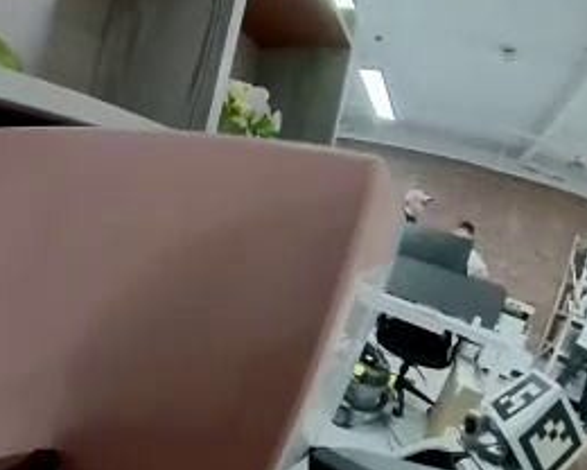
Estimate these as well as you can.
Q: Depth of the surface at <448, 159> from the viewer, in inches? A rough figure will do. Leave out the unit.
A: 197
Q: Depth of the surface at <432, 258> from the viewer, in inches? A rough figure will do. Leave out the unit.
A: 88
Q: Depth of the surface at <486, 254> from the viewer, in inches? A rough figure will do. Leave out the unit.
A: 186
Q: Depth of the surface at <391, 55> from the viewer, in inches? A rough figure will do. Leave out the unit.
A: 141
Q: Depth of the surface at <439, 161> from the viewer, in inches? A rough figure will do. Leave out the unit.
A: 198
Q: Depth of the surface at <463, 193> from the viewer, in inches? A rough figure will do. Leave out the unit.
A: 193
